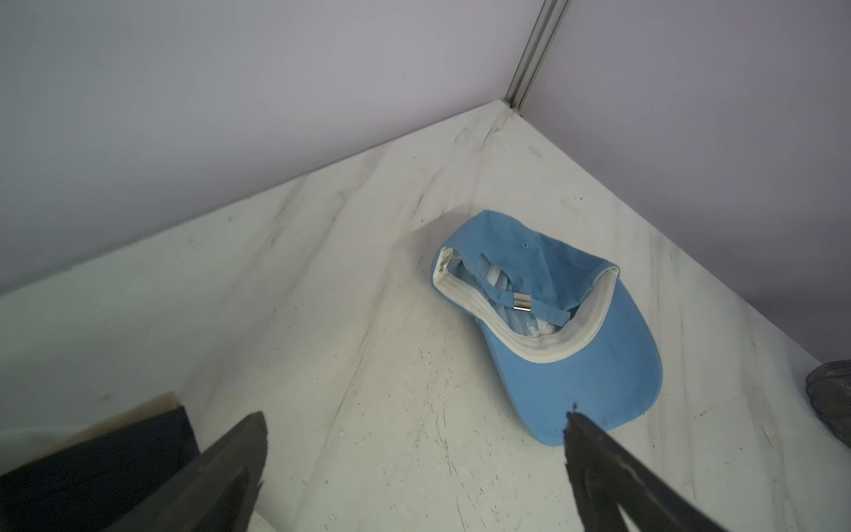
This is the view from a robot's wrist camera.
Looking through the wrist camera, on which side of the gripper would you not find the metal buckle seen at (522, 302): left or right?
Left.
Turning the photo 90 degrees so its left edge becomes the bottom, would the blue cap seen at (575, 381) be below or above the gripper?
Above.
